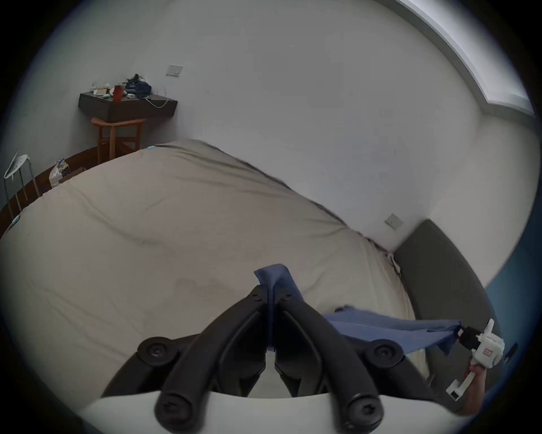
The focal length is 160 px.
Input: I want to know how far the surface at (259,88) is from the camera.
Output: 32.3 inches
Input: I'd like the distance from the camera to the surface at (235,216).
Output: 24.4 inches
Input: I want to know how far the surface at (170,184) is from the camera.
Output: 22.3 inches
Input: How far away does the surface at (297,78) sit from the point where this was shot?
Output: 29.3 inches
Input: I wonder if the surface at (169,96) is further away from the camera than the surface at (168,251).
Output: Yes
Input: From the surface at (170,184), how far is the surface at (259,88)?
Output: 32.2 inches
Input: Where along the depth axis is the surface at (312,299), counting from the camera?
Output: 18.8 inches
